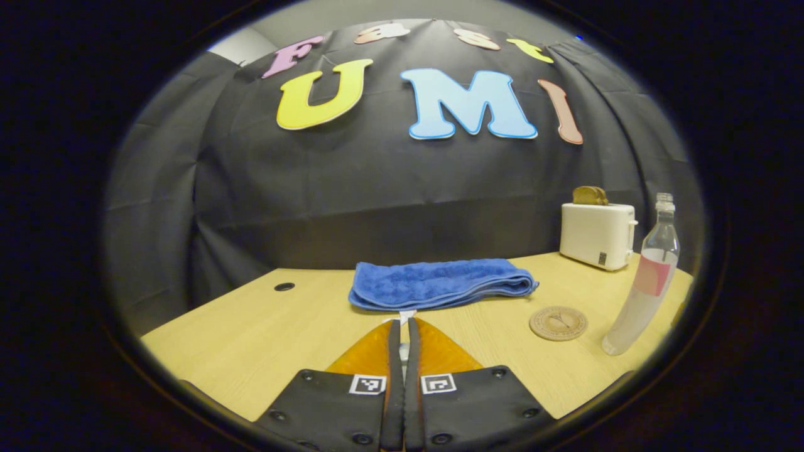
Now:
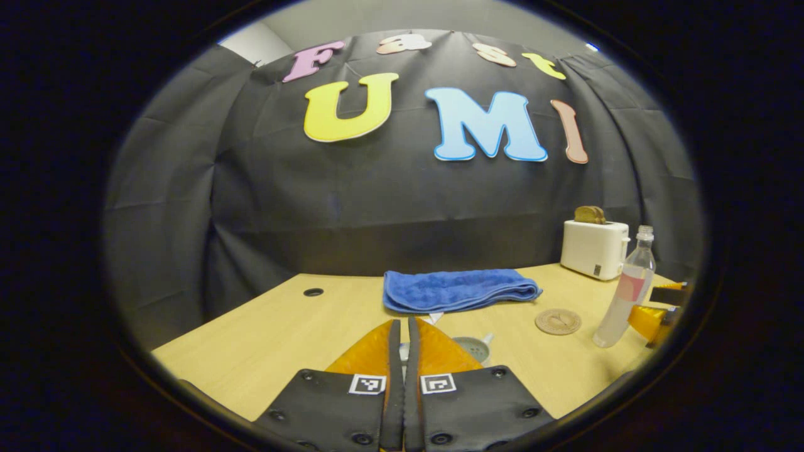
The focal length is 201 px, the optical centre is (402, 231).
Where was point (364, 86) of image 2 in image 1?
[337, 74]
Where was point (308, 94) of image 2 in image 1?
[283, 86]
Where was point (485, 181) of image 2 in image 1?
[468, 161]
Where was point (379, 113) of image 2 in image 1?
[350, 96]
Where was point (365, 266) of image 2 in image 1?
[342, 258]
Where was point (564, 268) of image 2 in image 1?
[564, 257]
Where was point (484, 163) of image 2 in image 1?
[466, 141]
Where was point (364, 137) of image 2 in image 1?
[335, 122]
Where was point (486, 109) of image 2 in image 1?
[466, 87]
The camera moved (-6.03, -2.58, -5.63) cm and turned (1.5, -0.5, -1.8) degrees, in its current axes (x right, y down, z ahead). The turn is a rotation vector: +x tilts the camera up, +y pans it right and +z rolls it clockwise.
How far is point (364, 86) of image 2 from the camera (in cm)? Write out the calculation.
In image 1: (337, 74)
Lens distortion: too large to triangulate
Depth ≈ 52.8 cm
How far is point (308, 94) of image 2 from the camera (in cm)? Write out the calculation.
In image 1: (283, 86)
Lens distortion: too large to triangulate
Depth ≈ 53.5 cm
